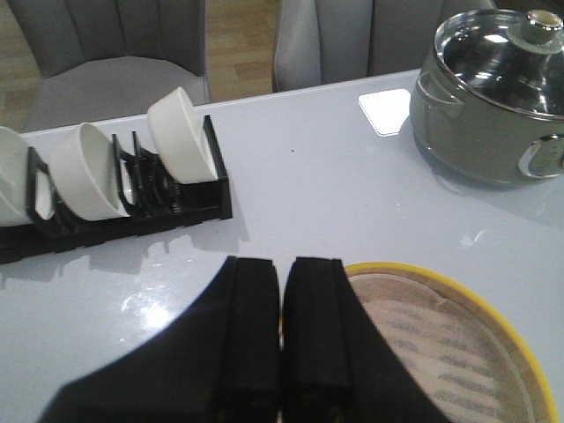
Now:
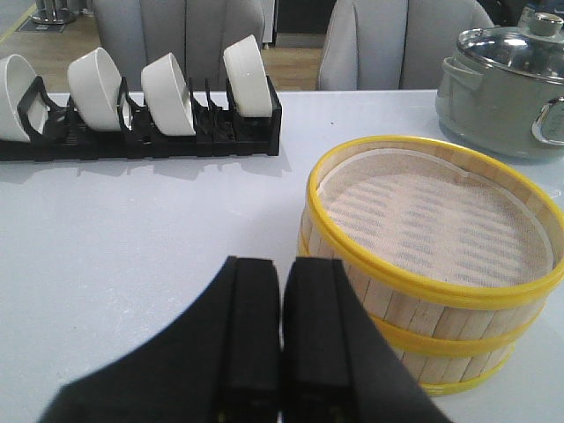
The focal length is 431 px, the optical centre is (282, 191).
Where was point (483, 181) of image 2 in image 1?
[462, 310]
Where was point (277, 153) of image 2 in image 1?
[231, 216]
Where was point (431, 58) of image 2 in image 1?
[404, 18]
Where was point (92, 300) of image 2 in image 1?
out of view
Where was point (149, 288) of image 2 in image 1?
out of view
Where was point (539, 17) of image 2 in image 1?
[532, 20]
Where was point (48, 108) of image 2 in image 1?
out of view
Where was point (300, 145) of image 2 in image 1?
[256, 194]
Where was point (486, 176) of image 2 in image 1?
[466, 307]
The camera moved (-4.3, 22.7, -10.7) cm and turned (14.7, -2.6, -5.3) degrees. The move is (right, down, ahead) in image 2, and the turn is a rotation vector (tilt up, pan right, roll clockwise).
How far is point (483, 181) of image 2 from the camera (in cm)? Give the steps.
Match in image 1: (462, 310)
Lens distortion: small
Corrected for the turn = (462, 310) rotated by (-14.7, 2.6, 5.3) degrees = (490, 466)
Disparity in y = 466 - 181 = 285 px
Pixels from centre = 466 - 191 = 275 px
Depth = (focal length * move down - pixels from centre * move ahead) / disparity = (431 * 22.7 - 275 * (-10.7)) / 285 = (9783.7 - (-2942.5)) / 285 = 12726.2 / 285 = 44.7 cm
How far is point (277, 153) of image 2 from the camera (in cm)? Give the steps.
Match in image 1: (231, 216)
Lens distortion: small
Corrected for the turn = (231, 216) rotated by (-14.7, 2.6, 5.3) degrees = (241, 326)
Disparity in y = 326 - 153 = 173 px
Pixels from centre = 326 - 191 = 135 px
Depth = (focal length * move down - pixels from centre * move ahead) / disparity = (431 * 22.7 - 135 * (-10.7)) / 173 = (9783.7 - (-1444.5)) / 173 = 11228.2 / 173 = 64.9 cm
